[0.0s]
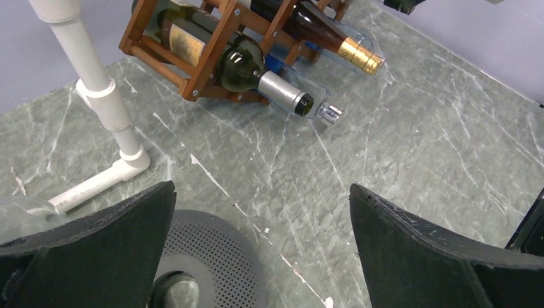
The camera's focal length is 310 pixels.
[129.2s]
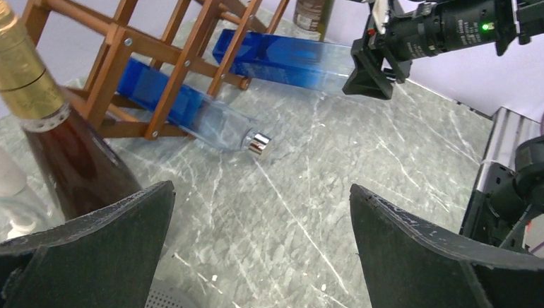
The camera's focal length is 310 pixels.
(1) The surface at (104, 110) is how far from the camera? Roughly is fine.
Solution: 316 millimeters
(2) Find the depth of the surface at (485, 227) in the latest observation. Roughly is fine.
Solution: 472 millimeters
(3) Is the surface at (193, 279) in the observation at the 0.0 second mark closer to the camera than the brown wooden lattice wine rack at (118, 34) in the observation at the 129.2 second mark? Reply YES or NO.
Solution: NO
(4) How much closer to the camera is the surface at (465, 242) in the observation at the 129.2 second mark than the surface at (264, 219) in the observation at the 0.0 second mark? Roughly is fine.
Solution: 370 millimeters
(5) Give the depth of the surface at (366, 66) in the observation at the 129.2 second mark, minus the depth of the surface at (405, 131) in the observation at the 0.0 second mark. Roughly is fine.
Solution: -183 millimeters
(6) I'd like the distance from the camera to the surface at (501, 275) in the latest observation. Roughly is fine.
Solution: 51 millimeters
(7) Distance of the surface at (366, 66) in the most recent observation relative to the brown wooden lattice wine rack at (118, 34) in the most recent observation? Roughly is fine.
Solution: 276 millimeters
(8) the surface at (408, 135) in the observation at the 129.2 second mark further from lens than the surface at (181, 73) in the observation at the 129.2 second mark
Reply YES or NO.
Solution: YES
